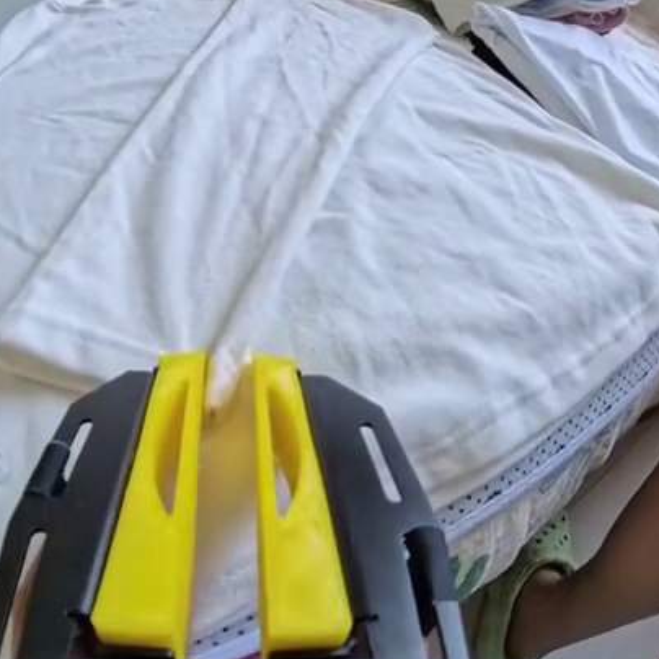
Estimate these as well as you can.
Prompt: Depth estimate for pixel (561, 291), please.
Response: 9.3 in

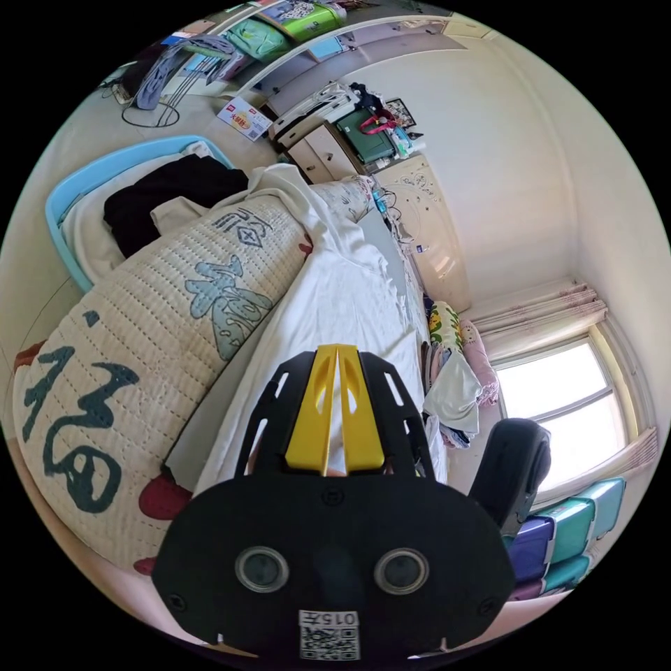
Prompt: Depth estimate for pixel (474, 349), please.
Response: 53.7 in

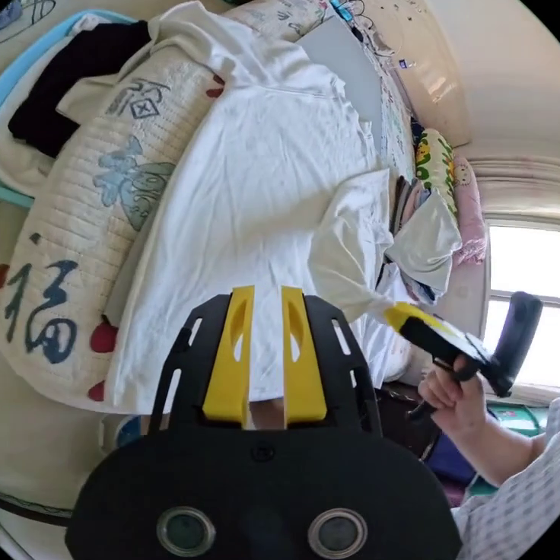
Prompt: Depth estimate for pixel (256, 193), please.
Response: 9.4 in

